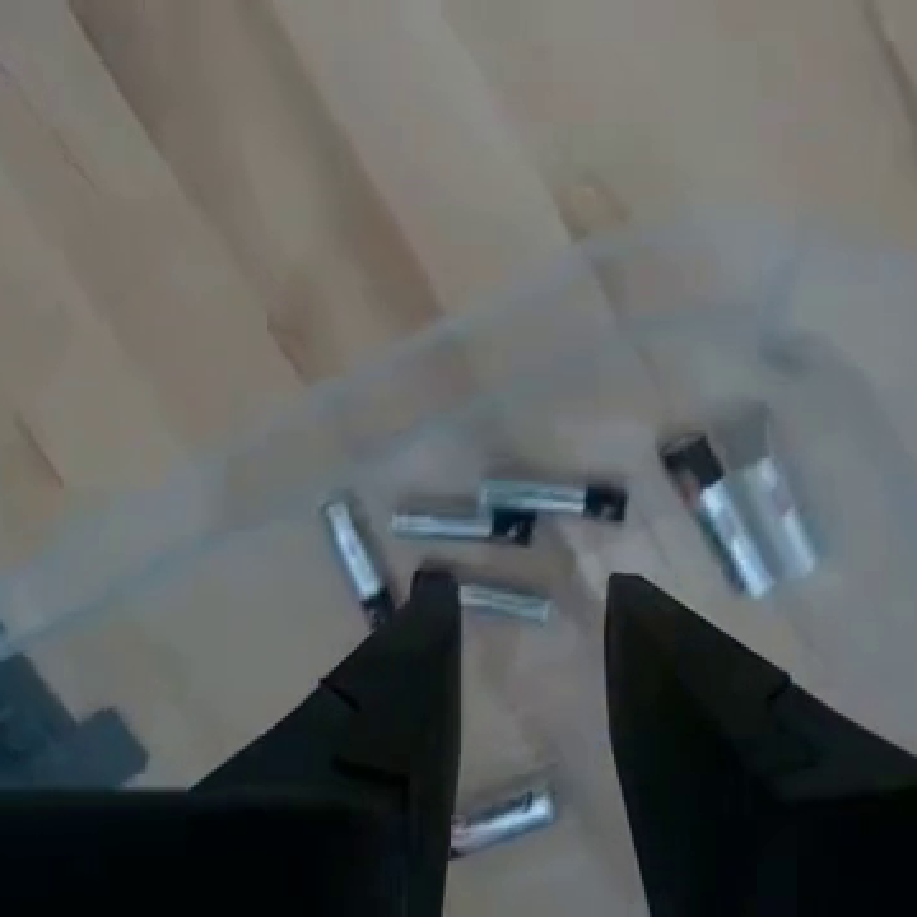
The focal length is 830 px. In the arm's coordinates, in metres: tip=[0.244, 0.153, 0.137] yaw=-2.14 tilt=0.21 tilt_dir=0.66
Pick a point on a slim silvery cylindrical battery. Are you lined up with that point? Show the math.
Slim silvery cylindrical battery: pixel (513, 816)
Where the gripper would land: (571, 391)
Error right in the picture ≈ -0.012 m
Error up in the picture ≈ -0.142 m
Picture right, in the arm's axes = (cos(yaw), sin(yaw)) = (cos(-2.14), sin(-2.14)) = (-0.539, -0.842)
Picture up, in the arm's axes = (-sin(yaw), cos(yaw)) = (0.842, -0.539)
Move = error right × picture right + error up × picture up = -0.012 × (-0.539, -0.842) + (-0.142) × (0.842, -0.539) = (-0.113, 0.087) m
Target = tip + move = (0.244, 0.153) + (-0.113, 0.087) = (0.131, 0.240) m
Distance to move = √((-0.113)² + 0.087²) = 0.143 m
Lined up (within 0.02 m)? 0.143 ≥ 0.02, so no
